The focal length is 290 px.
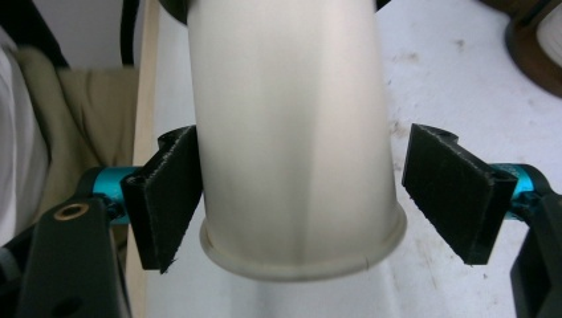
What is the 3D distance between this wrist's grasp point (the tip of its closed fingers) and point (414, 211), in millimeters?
111

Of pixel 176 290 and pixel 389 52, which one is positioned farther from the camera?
pixel 389 52

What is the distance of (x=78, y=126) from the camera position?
299 millimetres

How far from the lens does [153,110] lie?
0.20 metres

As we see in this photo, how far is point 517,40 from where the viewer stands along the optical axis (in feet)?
0.81

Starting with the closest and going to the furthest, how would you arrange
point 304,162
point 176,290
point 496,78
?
point 304,162, point 176,290, point 496,78

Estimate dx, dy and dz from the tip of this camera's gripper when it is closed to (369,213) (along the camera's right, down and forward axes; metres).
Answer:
(0.015, 0.008, -0.035)

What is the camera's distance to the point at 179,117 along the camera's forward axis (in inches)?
8.00

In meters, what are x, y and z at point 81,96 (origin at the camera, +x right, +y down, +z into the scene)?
(-0.217, -0.068, 0.311)

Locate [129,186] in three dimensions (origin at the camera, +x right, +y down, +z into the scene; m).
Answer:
(-0.036, 0.007, 0.068)

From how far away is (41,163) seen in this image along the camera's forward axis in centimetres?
26.0

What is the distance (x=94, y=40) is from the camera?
1.10m

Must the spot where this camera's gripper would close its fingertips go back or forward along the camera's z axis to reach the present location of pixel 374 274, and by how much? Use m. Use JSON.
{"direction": "forward", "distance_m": 0.056}

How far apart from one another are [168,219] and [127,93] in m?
0.30

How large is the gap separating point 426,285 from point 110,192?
172 millimetres

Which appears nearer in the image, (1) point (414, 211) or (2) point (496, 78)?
(1) point (414, 211)

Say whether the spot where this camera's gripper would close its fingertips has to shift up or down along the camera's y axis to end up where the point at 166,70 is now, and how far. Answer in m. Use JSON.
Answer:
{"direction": "up", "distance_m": 0.074}

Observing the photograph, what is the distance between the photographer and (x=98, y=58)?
1.06 m

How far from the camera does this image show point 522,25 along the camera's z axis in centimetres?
25.2

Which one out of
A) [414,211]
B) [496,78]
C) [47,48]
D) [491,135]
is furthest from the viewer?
[47,48]

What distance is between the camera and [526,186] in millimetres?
76

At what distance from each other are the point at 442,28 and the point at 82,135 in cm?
36.3

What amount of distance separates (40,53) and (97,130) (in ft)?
0.37

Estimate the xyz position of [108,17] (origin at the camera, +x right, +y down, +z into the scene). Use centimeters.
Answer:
(-69.6, -56.8, 115.2)

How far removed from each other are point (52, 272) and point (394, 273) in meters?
0.17

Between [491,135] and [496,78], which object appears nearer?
[491,135]

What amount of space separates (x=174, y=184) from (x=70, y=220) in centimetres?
2.6
